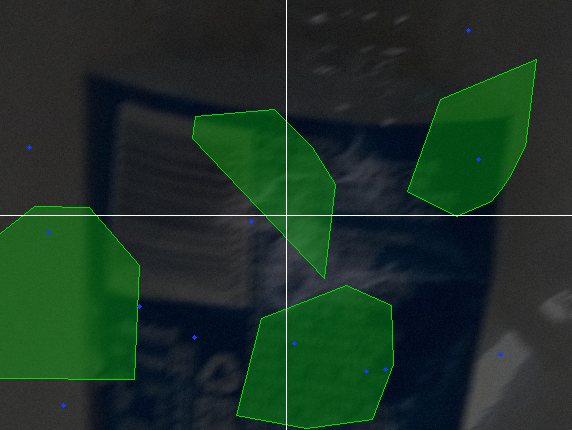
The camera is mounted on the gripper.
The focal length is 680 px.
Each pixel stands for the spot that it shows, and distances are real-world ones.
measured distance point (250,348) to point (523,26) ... 7.9 centimetres
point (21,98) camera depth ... 14.8 centimetres
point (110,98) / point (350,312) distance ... 5.1 centimetres
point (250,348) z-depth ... 11.2 centimetres
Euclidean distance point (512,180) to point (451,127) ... 4.9 centimetres
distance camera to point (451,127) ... 9.7 centimetres
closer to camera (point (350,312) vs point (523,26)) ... Point (350,312)
